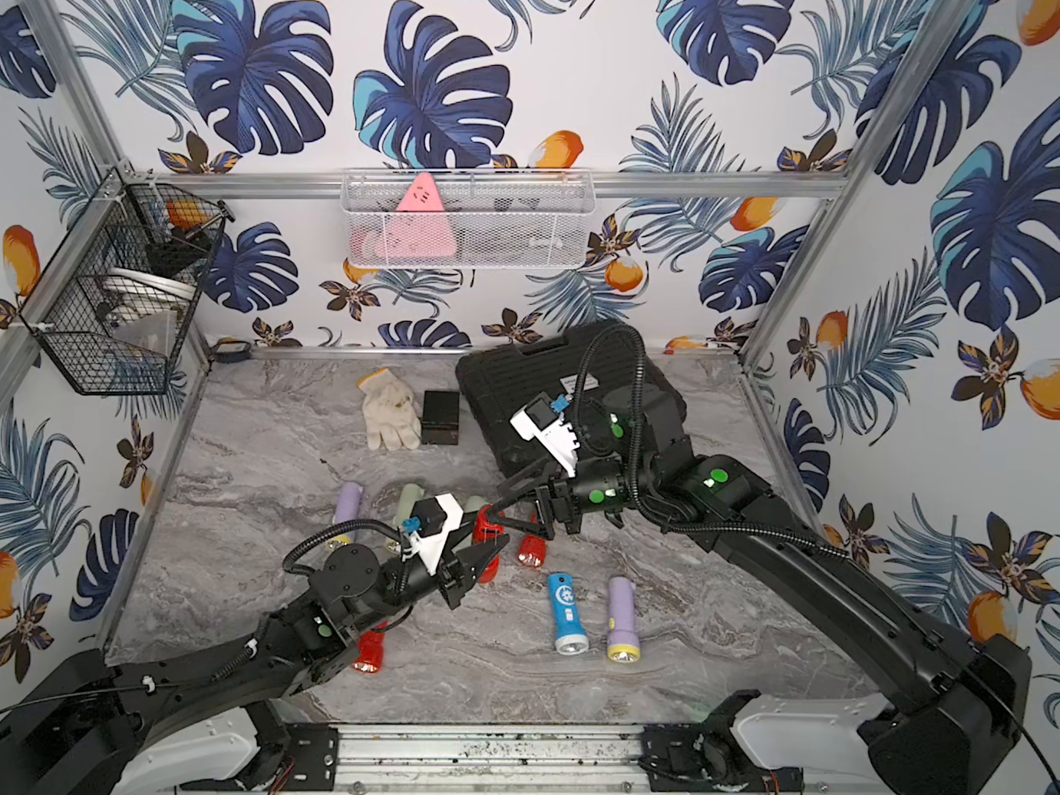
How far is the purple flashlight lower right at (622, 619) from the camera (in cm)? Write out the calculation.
Real span ≈ 13.2 cm
Opposite edges: (622, 574), (622, 664)
Span in pixels = 664 − 574 = 90 px
Focal length ≈ 570 px
Depth = focal length × real span / span in pixels = 570 × 13.2 / 90 = 83.6 cm
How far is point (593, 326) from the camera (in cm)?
122.6
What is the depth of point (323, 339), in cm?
127.8
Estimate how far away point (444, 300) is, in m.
1.186
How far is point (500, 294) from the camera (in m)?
1.169
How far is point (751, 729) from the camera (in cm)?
63.0
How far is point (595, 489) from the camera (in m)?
0.613
